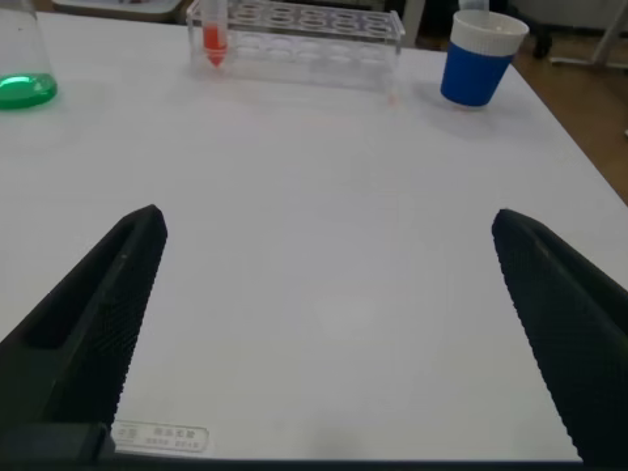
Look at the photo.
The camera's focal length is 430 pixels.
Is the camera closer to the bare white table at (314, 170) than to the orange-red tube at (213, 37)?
Yes
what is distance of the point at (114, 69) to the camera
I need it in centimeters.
Approximately 49.8 cm
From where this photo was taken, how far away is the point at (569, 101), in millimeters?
Approximately 2366 mm
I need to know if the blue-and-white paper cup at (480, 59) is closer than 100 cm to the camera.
Yes
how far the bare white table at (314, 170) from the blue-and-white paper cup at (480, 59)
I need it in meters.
Approximately 0.231 m
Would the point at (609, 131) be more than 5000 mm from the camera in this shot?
No
